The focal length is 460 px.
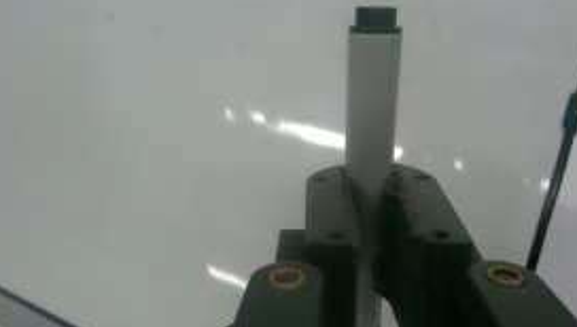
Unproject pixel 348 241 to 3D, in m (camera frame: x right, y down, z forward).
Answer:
(0.010, 0.013, 0.076)

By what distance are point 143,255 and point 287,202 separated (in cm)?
7.1

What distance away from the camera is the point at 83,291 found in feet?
0.700

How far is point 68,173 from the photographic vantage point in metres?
0.229

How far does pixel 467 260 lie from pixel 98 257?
0.599ft

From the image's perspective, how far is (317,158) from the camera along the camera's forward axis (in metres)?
0.182

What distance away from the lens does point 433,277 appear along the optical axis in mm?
75

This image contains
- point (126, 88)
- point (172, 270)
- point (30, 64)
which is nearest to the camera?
point (172, 270)

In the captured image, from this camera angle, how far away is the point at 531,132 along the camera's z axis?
0.503ft

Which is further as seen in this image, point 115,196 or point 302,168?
point 115,196

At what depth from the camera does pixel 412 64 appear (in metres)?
0.174

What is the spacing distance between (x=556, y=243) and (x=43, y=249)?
0.273 metres

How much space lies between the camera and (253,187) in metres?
0.190

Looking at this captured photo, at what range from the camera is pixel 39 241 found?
0.749 feet

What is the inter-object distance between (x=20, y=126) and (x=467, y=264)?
9.52 inches

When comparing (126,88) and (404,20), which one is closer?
(404,20)

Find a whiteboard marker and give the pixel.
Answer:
(370, 102)

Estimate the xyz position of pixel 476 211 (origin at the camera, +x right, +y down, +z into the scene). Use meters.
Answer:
(0.066, 0.017, 0.156)
